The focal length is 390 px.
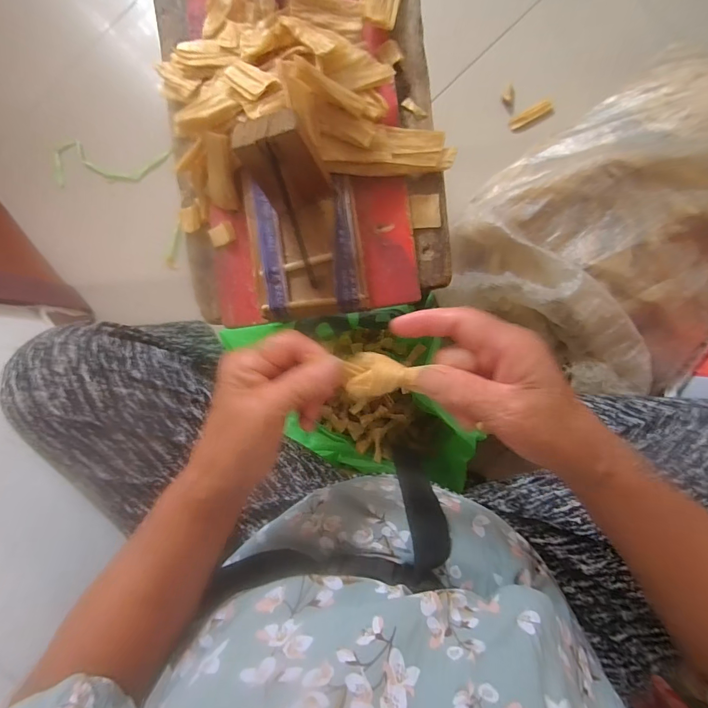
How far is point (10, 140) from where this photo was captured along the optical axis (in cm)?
85.6

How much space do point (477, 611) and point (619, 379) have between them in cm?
41.0

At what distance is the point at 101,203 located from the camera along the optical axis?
0.85 metres

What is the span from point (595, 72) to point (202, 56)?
756 millimetres

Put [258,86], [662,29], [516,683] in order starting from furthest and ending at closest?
1. [662,29]
2. [258,86]
3. [516,683]

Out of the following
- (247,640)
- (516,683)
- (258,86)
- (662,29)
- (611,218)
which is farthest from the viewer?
(662,29)

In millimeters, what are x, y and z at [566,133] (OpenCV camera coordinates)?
(331, -344, 600)

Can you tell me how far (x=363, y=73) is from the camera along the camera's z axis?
0.29m

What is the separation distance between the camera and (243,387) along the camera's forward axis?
9.54 inches

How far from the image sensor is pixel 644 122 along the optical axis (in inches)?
20.95

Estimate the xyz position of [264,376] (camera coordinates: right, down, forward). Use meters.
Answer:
(-0.058, 0.015, 0.249)

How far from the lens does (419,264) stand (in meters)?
0.32

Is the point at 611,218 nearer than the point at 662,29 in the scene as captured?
Yes

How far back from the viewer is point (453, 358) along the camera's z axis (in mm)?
244

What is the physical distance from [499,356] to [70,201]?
39.50 inches

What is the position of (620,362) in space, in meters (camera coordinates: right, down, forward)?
(0.357, 0.012, 0.516)

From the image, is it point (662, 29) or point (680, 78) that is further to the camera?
point (662, 29)

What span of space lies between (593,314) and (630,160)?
0.699ft

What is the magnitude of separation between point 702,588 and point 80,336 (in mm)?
485

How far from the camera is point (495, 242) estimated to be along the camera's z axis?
535 mm

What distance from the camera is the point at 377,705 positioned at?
19.0cm

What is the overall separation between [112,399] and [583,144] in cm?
69.3
